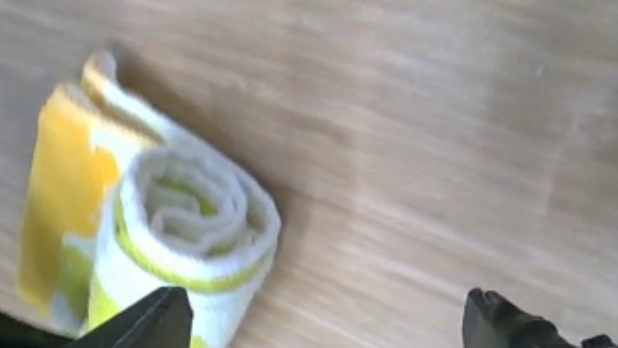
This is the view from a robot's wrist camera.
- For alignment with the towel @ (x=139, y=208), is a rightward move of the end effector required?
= no
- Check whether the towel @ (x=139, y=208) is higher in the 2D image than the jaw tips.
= yes
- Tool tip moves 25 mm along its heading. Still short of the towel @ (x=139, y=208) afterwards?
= yes
